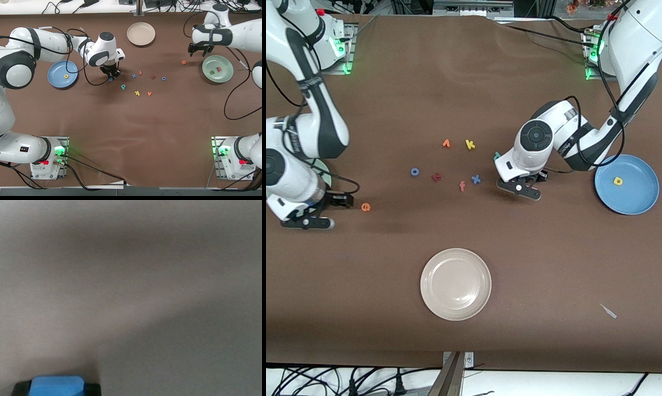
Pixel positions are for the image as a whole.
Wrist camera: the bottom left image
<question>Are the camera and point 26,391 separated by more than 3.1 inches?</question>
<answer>Yes</answer>
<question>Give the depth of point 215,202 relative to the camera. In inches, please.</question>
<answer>5.5 inches</answer>
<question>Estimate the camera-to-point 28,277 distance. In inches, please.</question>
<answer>5.5 inches</answer>
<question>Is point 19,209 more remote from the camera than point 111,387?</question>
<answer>No</answer>
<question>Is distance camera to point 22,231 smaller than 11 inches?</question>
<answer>Yes</answer>
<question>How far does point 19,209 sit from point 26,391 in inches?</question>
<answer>3.1 inches</answer>
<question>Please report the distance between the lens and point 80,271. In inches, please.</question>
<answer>5.6 inches</answer>
